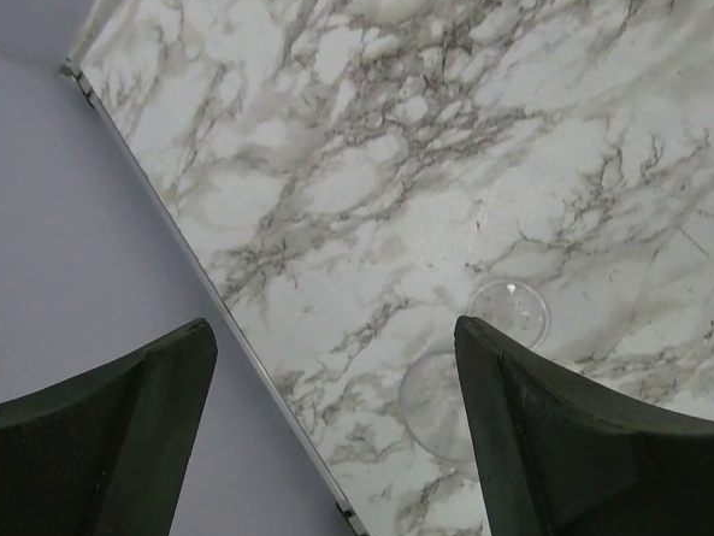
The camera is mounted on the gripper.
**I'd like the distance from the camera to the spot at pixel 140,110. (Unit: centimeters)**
55.3cm

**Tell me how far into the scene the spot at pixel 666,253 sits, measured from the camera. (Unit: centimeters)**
35.1cm

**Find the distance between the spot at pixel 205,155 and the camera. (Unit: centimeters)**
52.0cm

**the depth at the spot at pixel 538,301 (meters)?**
0.392m

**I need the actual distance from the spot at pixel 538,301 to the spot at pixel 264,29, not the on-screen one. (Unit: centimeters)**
37.3cm

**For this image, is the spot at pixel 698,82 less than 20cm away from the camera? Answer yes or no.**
no

